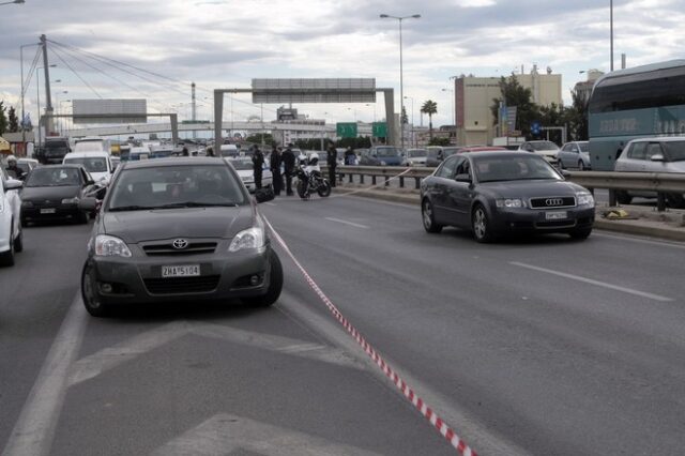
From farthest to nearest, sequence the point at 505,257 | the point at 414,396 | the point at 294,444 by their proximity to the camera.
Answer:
the point at 505,257
the point at 414,396
the point at 294,444

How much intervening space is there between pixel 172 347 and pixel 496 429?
3287mm

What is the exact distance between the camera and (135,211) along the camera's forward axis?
954cm

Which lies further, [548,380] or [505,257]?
[505,257]

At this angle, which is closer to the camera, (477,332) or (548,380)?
(548,380)

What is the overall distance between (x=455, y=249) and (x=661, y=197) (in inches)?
192

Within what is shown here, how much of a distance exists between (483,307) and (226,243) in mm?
2595

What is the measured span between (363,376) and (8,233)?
9.02 meters

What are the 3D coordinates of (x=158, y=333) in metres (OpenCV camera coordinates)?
(-1.61, 0.93, 8.32)

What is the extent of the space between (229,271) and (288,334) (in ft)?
3.13

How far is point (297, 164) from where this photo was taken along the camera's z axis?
111 ft

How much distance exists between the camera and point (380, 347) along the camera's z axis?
7582mm

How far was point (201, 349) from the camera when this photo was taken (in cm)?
758

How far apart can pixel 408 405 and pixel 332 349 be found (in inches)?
68.4

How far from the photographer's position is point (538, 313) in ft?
29.3

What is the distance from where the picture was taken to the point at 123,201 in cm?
976

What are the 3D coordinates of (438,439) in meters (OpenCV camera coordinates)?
(0.52, 1.15, 5.14)

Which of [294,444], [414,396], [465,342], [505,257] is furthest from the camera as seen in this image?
[505,257]

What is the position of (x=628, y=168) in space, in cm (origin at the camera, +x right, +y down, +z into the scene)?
(677, -141, 2242)

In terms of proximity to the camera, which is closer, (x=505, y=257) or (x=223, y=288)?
(x=223, y=288)

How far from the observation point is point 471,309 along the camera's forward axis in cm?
921

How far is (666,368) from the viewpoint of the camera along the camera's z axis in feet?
21.7

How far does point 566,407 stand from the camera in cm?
573
